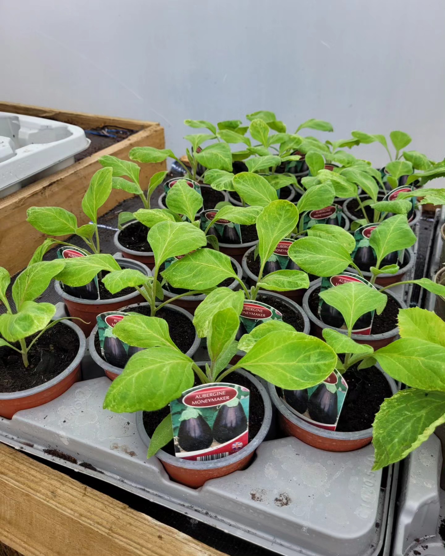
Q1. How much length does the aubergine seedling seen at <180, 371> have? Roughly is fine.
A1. 6 inches.

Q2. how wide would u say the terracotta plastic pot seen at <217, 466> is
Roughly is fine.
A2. 3 inches.

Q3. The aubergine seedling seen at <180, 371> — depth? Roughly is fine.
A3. 15 inches.

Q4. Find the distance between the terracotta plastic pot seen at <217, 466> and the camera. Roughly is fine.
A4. 16 inches.

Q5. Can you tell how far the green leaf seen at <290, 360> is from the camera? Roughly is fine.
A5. 15 inches.

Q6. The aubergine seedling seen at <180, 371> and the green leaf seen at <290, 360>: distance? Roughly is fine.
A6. 3 inches.

